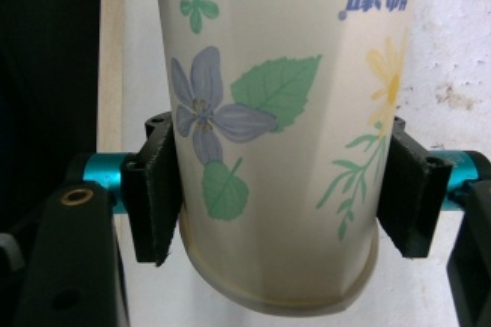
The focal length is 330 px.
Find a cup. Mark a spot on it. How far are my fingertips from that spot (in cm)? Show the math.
Where the fingertips would meet: at (271, 170), depth ≈ 11.2 cm
Cup: at (286, 39), depth ≈ 6.0 cm
Forward = object depth − fingertip depth = 6.0 − 11.2 = -5.2 cm
Right of the fingertips ≈ -0.1 cm
Down from the fingertips ≈ -2.7 cm
Total distance = √(forward² + right² + down²) = √((-5.2)² + (-0.1)² + (-2.7)²) = 5.9 cm
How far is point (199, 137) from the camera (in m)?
0.07
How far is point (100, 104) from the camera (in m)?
0.17
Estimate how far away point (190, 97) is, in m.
0.07
